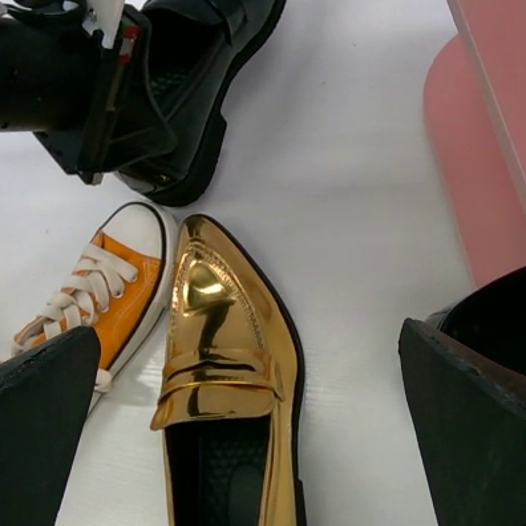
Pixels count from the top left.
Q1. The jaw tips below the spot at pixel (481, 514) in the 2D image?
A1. No.

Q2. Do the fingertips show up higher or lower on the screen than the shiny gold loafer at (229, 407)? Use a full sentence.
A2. In the shot, the fingertips appear higher than the shiny gold loafer at (229, 407).

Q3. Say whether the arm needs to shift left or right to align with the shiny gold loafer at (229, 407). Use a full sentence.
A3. With the gripper as reference, the shiny gold loafer at (229, 407) sits to the left.

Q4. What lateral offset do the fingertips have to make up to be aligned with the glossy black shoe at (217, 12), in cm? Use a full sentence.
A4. For the fingers to line up with the glossy black shoe at (217, 12), the hand should shift 3.1 cm left.

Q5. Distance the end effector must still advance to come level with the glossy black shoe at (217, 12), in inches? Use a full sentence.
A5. Along where the gripper points, the separation between its tips and the glossy black shoe at (217, 12) is 13.0 in.

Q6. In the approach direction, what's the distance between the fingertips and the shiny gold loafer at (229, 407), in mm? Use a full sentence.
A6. Measured along the approach axis, the fingertips are short of the shiny gold loafer at (229, 407) by 65 mm.

